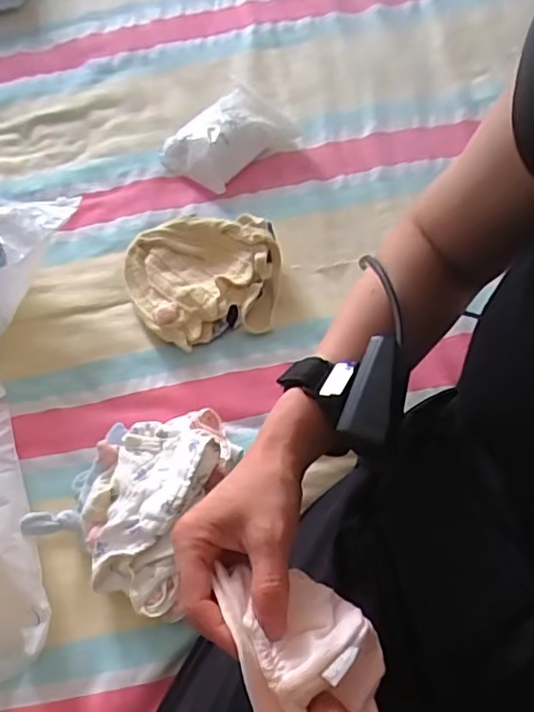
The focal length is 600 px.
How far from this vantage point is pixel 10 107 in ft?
2.808

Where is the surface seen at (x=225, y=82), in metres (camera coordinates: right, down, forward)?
(-0.058, -0.346, 0.840)

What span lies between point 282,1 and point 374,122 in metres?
0.263

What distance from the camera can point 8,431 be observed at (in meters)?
0.568

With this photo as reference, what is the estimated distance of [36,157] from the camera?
80.3cm

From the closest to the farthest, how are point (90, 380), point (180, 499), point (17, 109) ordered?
point (180, 499) < point (90, 380) < point (17, 109)

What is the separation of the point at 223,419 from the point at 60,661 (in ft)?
0.886

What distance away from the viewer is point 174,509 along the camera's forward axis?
1.611ft

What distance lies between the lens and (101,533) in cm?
50.7

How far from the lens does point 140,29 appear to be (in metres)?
0.920

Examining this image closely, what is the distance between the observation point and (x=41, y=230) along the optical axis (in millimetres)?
649

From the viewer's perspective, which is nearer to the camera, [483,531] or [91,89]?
[483,531]

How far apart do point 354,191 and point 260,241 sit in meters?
0.160

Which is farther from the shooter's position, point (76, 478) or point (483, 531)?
point (76, 478)

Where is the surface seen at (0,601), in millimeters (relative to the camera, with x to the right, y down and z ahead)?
(-232, 213, 482)

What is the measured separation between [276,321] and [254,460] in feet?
0.995

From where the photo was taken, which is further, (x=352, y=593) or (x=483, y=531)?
(x=352, y=593)

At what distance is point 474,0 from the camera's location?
3.020ft

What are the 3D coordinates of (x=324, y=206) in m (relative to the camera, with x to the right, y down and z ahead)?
(0.064, -0.167, 0.739)

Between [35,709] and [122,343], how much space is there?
1.208ft

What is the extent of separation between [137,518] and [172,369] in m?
0.179

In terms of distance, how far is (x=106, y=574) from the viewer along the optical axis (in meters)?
0.495

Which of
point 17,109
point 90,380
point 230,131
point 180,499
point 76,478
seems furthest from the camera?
point 17,109
